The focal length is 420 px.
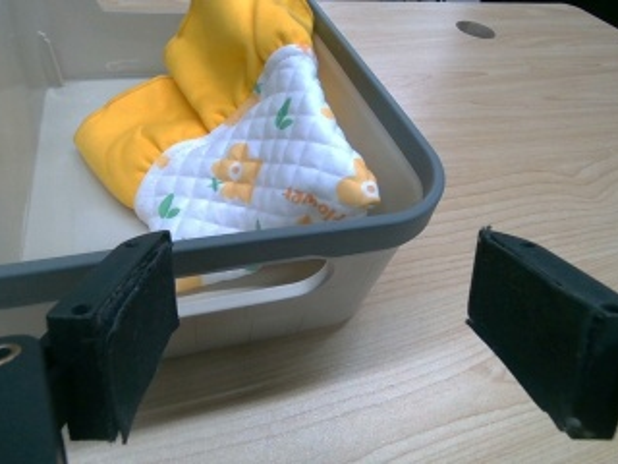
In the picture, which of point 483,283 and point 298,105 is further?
point 298,105

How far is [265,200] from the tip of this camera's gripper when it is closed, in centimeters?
9.0

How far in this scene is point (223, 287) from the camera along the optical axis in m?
0.21

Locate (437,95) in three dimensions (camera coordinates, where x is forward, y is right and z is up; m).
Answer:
(0.402, 0.120, 0.128)

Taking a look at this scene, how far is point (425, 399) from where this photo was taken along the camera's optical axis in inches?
7.95

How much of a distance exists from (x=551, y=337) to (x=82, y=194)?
24.7 centimetres

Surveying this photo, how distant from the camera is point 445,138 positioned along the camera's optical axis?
355mm

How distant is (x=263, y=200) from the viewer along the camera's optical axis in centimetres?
19.9

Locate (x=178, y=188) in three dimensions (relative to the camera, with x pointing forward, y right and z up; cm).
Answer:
(21.8, -6.9, 2.3)

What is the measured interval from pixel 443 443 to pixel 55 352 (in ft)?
0.58

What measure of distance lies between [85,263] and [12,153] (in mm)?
156

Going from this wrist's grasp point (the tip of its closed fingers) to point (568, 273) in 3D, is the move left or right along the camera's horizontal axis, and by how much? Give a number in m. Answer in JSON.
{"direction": "right", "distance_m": 0.045}

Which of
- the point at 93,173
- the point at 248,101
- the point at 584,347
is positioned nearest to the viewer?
the point at 584,347

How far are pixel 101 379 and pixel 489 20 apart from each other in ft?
2.11

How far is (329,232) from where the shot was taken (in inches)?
5.44

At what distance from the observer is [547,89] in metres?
0.45

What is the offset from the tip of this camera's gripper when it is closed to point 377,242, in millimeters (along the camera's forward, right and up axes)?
(36, 22, 4)

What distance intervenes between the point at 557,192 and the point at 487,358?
6.84 inches

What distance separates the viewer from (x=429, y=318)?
23.3 centimetres

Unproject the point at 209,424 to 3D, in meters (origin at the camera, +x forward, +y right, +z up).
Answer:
(0.175, -0.043, -0.082)

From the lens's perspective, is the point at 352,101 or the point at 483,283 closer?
the point at 483,283

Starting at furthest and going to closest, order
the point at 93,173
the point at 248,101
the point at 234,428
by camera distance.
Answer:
1. the point at 93,173
2. the point at 248,101
3. the point at 234,428

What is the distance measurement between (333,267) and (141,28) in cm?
26.6

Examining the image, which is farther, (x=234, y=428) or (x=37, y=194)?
(x=37, y=194)

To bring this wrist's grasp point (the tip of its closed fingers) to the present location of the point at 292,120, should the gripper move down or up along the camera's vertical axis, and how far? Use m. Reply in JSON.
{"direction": "up", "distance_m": 0.058}

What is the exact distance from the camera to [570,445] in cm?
20.0

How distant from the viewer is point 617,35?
1.955 ft
